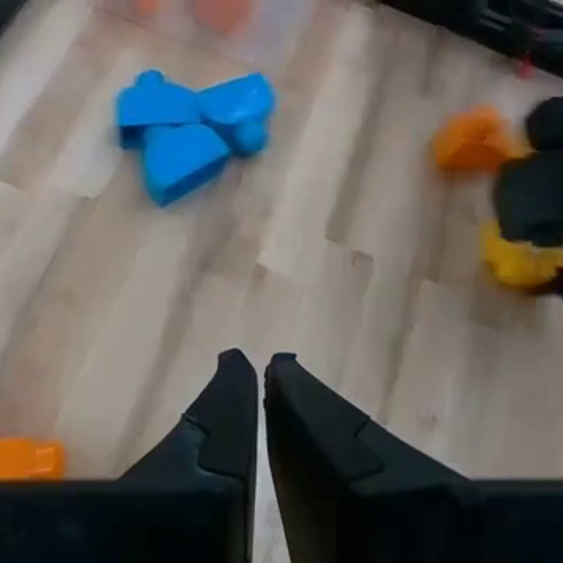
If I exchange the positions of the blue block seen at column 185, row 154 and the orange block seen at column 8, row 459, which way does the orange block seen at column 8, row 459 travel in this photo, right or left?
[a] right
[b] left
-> [a]
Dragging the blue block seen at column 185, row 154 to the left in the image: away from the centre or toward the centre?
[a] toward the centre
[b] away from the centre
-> [b]
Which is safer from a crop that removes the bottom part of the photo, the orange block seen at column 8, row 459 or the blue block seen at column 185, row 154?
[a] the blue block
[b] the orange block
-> [a]
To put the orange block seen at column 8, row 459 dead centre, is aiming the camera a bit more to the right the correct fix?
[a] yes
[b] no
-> [b]
